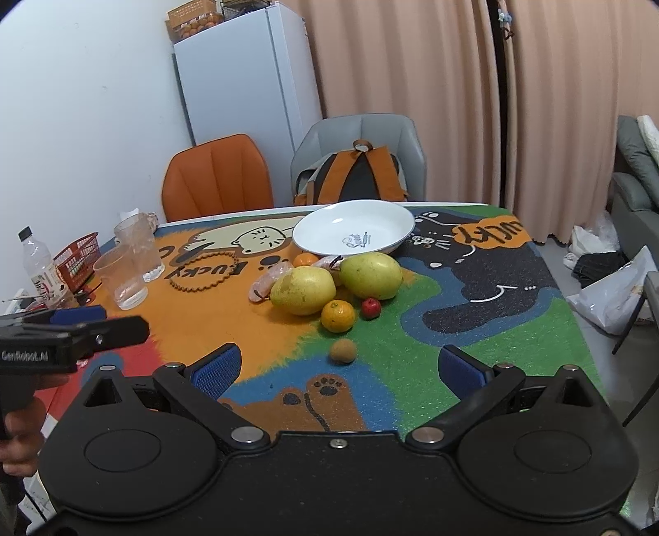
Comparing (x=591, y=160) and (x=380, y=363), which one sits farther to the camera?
(x=591, y=160)

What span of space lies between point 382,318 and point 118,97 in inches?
47.46

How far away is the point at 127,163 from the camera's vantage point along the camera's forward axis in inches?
35.65

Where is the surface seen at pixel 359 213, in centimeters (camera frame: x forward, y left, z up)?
(57.7, -4.0, 11.0)

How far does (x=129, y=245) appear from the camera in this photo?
1.526 feet

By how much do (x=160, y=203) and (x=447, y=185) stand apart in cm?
146.3

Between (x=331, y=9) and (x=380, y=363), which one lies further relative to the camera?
(x=331, y=9)

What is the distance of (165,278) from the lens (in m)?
0.54

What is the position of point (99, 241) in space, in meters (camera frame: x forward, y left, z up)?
(0.807, 0.808, 0.101)

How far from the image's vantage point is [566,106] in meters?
1.16

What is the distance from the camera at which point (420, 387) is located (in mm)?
280

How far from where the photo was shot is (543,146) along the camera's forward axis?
1.32 metres

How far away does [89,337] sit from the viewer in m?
0.13

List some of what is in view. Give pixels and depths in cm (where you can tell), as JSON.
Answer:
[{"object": "small brown fruit", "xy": [343, 351], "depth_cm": 31.5}, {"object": "small red fruit", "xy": [371, 308], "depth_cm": 36.5}, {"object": "bottle", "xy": [41, 268]}, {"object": "empty white plate", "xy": [354, 233], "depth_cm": 55.0}]

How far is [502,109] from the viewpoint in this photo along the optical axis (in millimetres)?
1318

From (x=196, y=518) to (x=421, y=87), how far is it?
1.70 metres

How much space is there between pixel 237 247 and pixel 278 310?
240mm

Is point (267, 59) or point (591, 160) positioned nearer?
point (267, 59)
